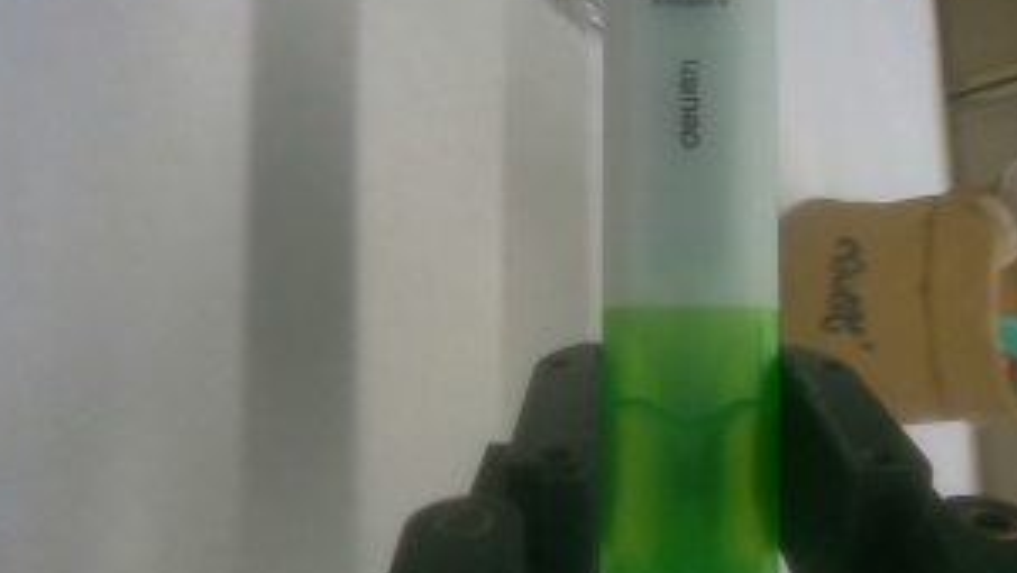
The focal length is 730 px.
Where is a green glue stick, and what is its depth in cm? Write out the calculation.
Pixel: (688, 5)
Opposite edges: (604, 279), (776, 279)
Size in pixels = 776 - 604 = 172 px
Real size ≈ 2.0 cm
Depth = focal length · real size / size in pixels = 730 · 2.0 / 172 = 8.5 cm
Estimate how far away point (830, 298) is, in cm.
23.8
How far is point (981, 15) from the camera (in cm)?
151.2
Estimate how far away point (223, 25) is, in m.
0.12
